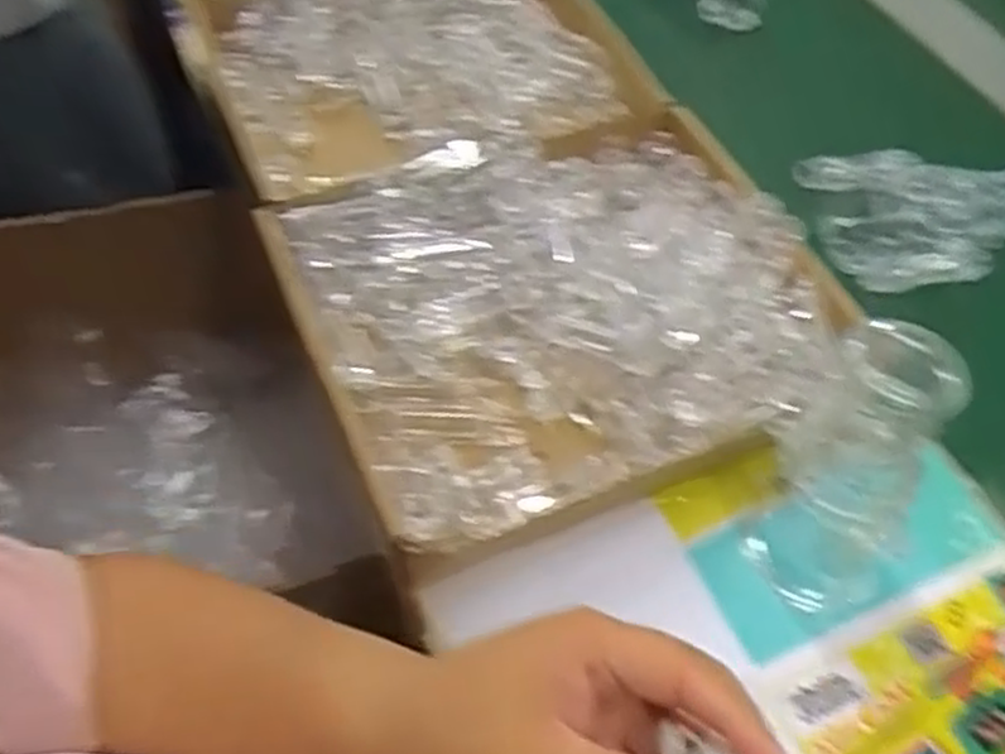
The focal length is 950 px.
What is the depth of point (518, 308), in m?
0.574
